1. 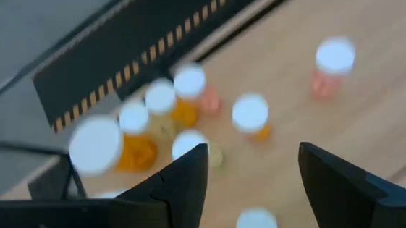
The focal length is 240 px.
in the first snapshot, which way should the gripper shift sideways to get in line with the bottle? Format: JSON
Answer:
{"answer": "right"}
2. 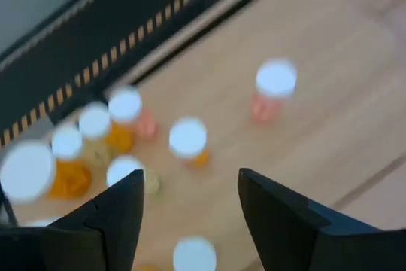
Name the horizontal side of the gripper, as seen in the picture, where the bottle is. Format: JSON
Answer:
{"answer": "right"}
